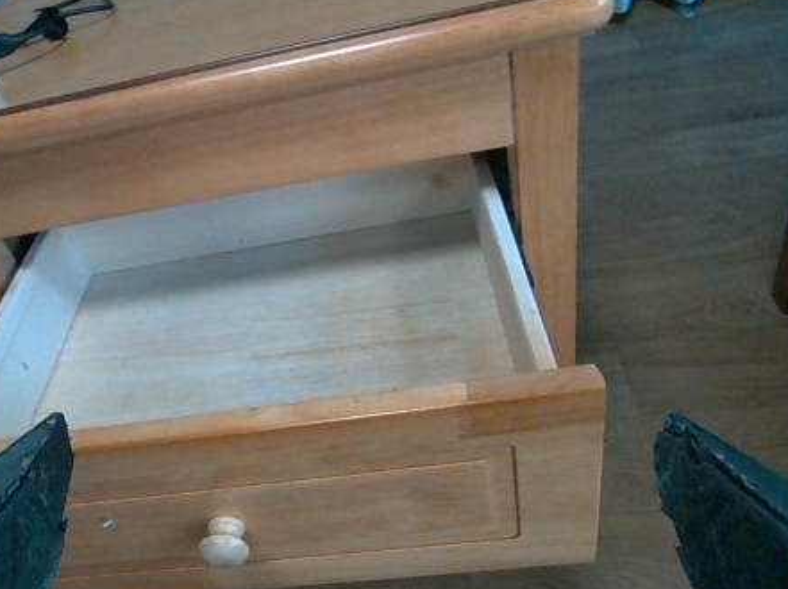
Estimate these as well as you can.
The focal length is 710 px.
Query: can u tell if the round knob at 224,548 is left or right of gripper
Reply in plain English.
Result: From the hand's current position, the round knob at 224,548 is to the left.
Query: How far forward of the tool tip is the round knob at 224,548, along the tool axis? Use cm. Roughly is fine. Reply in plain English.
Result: The along-axis distance from the fingertips to the round knob at 224,548 works out to 15 cm.
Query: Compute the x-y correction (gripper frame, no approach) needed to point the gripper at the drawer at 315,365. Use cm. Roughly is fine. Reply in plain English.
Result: To line the gripper up with the drawer at 315,365 in its own frame, it should move 1 cm to the right and 23 cm down.
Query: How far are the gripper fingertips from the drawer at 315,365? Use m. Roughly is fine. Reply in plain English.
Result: The drawer at 315,365 is located 0.38 m from the end effector's fingertips.
